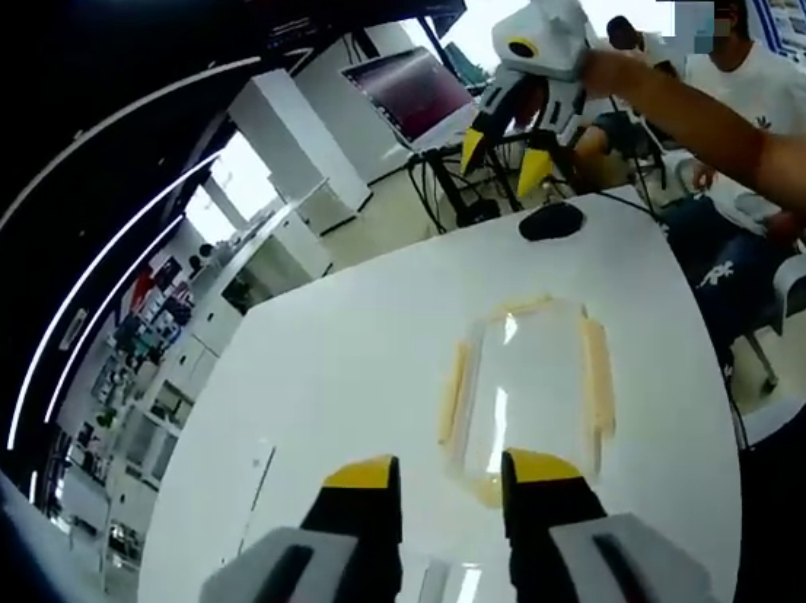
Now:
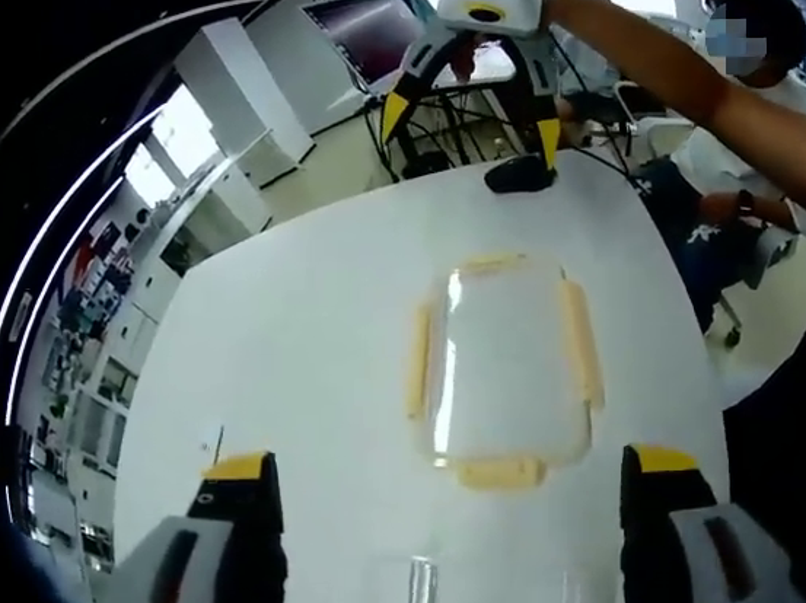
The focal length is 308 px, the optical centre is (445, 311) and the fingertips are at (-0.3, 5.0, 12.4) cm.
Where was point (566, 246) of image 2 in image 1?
[590, 288]
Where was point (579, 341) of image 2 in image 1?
[594, 374]
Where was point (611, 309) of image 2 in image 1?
[629, 345]
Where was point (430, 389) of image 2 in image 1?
[460, 418]
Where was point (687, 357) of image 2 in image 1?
[703, 391]
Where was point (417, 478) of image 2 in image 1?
[443, 498]
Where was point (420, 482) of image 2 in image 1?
[446, 502]
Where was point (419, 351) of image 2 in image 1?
[453, 385]
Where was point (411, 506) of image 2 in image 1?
[435, 521]
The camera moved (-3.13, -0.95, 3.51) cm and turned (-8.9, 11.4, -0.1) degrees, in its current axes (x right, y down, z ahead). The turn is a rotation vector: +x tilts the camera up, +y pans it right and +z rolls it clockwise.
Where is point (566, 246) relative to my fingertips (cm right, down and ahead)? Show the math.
Match in image 1: (590, 288)
Lens distortion: too large to triangulate
Depth ≈ 31.4 cm
Right of the camera ≈ 13.3 cm
Down from the camera ≈ -7.1 cm
Offset = (right, down, depth) - fingertips = (13.3, -7.1, 31.4) - (-0.3, 5.0, 12.4) = (13.6, -12.1, 19.0) cm
Would closing now pinch that exact spot? no
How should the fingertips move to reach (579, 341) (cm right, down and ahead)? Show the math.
Match in image 1: (594, 374)
Lens distortion: too large to triangulate
Depth ≈ 23.9 cm
Right of the camera ≈ 11.2 cm
Down from the camera ≈ 2.5 cm
Offset = (right, down, depth) - fingertips = (11.2, 2.5, 23.9) - (-0.3, 5.0, 12.4) = (11.5, -2.5, 11.5) cm
Would closing now pinch that exact spot? no
